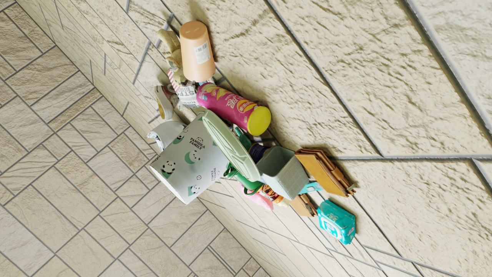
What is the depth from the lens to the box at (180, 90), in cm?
102.6
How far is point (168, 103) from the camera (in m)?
1.188
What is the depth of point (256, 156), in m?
0.976
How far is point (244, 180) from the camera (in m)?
1.042
